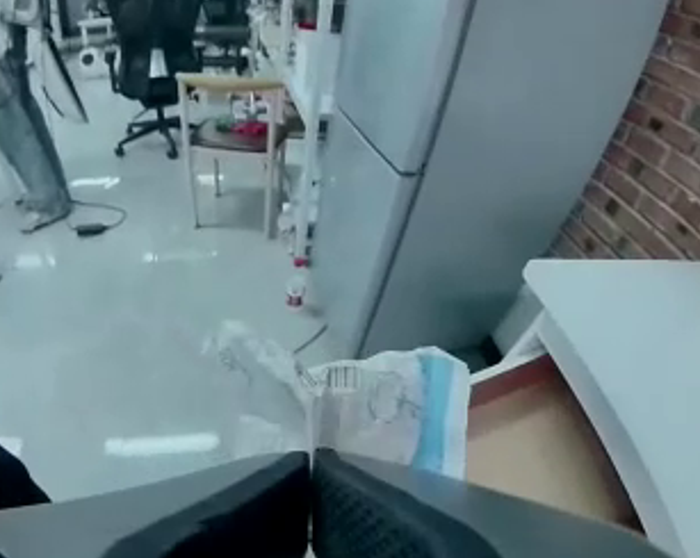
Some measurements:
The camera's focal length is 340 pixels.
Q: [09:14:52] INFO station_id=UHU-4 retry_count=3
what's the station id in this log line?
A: It's UHU-4
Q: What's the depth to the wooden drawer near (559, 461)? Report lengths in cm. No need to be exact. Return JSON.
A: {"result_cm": 47}
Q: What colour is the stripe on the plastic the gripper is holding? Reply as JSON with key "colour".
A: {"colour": "blue"}
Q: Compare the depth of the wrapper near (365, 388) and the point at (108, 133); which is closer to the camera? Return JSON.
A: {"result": "wrapper near (365, 388)"}
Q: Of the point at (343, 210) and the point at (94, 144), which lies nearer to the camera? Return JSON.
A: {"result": "point at (343, 210)"}
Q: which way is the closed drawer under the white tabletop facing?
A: The drawer under the white top is open, not closed.
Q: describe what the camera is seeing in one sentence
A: A gripper holds a crumpled plastic wrapper beside an open drawer, with a fridge, a brick-patterned wall, chairs and someone's legs also in view.
